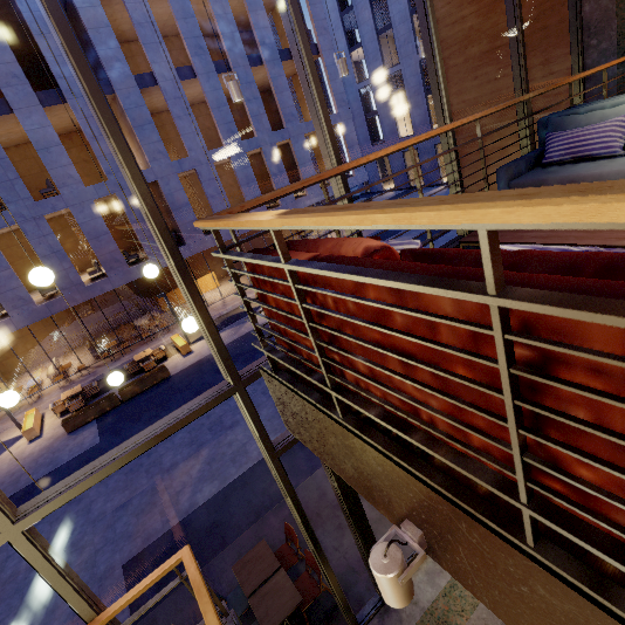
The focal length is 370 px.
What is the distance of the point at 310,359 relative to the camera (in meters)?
2.24

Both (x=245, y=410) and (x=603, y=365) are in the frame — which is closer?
(x=603, y=365)

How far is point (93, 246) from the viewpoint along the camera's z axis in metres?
17.7

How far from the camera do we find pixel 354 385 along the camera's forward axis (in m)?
1.73

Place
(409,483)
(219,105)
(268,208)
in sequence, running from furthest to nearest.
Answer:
(268,208) → (219,105) → (409,483)

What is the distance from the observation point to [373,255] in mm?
1541

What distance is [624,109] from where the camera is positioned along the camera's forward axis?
122 inches

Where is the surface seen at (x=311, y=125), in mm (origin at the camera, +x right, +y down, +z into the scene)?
(9, -11358, 22306)

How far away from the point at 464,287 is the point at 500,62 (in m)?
9.17

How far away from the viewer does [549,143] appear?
3.49 m

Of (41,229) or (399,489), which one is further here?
(41,229)

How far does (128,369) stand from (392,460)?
59.7 ft

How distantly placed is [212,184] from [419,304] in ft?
68.0

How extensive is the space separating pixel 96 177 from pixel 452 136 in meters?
24.2

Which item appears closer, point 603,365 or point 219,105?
point 603,365

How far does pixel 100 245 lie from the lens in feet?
58.4

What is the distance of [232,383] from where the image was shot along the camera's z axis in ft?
12.6

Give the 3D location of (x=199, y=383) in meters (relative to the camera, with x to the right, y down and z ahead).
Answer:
(-4.41, 2.76, 15.16)

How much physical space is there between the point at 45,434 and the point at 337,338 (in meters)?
18.0

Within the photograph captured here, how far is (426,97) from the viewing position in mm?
31233

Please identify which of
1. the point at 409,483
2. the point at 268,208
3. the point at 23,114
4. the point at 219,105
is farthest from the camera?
the point at 268,208

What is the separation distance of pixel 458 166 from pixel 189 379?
13.6 m

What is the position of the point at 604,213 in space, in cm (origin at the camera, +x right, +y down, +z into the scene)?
(45, -15, 55)
